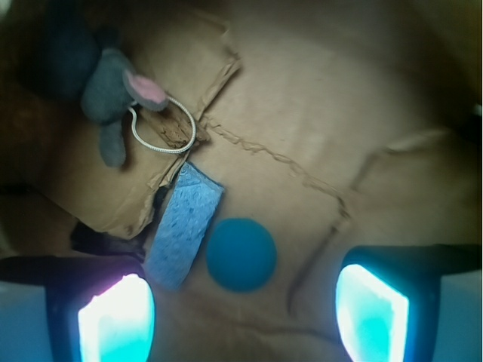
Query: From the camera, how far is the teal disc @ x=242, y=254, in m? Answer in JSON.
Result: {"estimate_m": 0.161}
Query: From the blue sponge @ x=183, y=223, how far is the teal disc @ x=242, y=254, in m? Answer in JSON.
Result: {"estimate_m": 0.047}
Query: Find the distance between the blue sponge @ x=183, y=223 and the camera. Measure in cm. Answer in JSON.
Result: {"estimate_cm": 14.0}
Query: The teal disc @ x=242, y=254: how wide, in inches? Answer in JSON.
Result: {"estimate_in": 1.8}
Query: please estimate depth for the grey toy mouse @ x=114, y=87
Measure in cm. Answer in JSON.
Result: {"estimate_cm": 12.2}
